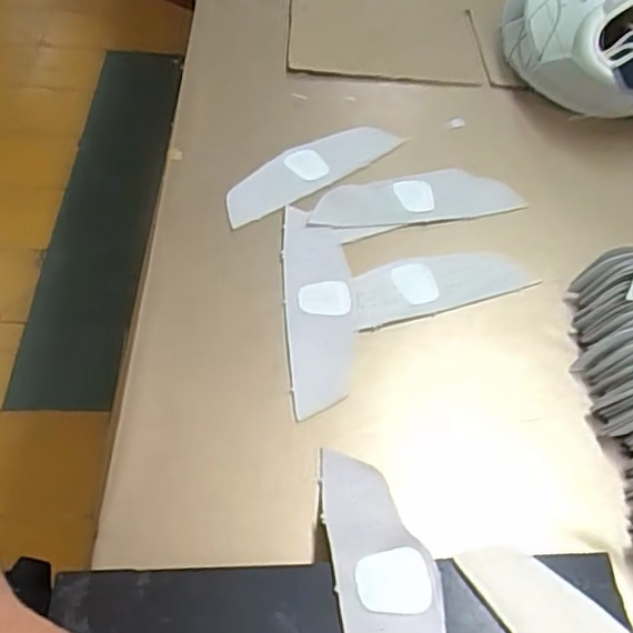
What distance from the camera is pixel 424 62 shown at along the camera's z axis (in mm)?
708

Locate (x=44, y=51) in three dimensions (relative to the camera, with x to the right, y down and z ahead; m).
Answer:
(-0.766, -0.748, 1.894)

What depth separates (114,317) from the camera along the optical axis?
4.591ft

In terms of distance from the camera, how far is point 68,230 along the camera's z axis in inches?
59.92

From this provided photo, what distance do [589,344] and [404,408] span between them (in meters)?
0.145

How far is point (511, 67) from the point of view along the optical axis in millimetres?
701

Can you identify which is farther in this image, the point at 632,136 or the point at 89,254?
the point at 89,254

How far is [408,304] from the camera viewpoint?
0.506 metres

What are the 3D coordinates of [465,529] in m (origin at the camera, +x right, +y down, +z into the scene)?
(0.092, 0.131, 0.413)

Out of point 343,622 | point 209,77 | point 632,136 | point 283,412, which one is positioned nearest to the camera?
point 343,622

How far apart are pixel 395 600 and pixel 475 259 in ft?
0.939

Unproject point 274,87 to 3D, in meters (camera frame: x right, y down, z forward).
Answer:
(-0.042, -0.234, 0.684)

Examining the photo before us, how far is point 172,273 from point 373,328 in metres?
0.165

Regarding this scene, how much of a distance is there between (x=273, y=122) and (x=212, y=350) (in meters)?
0.288

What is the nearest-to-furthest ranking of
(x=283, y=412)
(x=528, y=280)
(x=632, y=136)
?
(x=283, y=412) → (x=528, y=280) → (x=632, y=136)

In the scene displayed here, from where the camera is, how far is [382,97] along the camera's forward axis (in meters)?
0.677

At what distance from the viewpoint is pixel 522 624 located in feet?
1.151

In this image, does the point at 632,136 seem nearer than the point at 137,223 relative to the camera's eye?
Yes

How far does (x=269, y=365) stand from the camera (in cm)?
46.9

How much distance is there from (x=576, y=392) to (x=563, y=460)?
0.054m

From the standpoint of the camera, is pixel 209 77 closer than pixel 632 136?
No

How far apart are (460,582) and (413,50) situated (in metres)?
0.550

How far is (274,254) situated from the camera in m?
0.527
